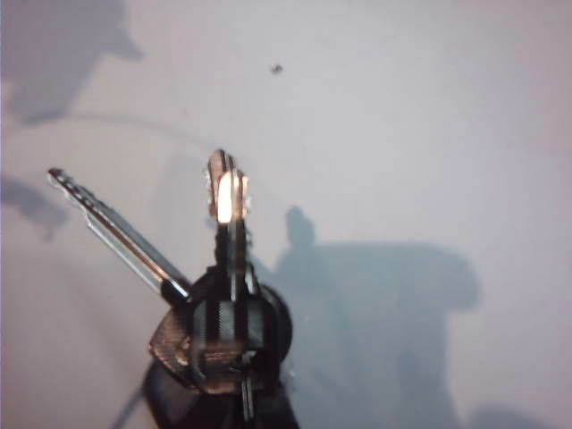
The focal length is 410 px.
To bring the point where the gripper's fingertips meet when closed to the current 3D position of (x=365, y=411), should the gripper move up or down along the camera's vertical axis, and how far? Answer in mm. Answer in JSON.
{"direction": "down", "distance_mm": 41}

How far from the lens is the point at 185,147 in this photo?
0.651 feet

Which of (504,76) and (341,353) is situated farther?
(504,76)

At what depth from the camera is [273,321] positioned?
0.09 m

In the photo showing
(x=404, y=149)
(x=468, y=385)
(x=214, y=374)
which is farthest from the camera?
(x=404, y=149)

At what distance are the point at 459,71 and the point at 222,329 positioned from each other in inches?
6.89

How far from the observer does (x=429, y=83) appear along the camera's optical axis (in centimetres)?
19.9

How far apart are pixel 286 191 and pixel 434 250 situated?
0.232 ft

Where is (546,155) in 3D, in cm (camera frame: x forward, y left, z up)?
(18.5, -11.6, 2.6)

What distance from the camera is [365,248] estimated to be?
17.9cm

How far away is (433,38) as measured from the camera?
0.675ft

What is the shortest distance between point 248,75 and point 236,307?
0.15m

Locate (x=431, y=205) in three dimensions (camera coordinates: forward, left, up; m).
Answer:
(0.182, -0.063, 0.004)

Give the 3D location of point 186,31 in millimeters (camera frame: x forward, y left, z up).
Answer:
(217, 56, 96)

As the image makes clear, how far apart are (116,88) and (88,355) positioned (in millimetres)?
130

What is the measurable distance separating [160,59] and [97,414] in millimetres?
170

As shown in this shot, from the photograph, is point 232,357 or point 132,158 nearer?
point 232,357

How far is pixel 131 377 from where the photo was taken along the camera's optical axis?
171 mm

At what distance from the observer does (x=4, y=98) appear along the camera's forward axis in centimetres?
21.3

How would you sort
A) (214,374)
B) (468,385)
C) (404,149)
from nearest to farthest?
(214,374), (468,385), (404,149)

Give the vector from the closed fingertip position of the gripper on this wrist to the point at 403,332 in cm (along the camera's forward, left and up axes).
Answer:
(7.3, -5.5, -1.2)

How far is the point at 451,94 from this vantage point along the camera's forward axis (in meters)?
0.20

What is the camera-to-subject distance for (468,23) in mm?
207

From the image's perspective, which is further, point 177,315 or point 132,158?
point 132,158

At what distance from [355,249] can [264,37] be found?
4.76 inches

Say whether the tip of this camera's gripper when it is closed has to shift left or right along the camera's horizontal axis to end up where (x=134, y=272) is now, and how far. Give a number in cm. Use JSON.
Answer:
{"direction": "left", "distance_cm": 6.1}

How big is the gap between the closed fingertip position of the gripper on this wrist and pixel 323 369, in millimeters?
79
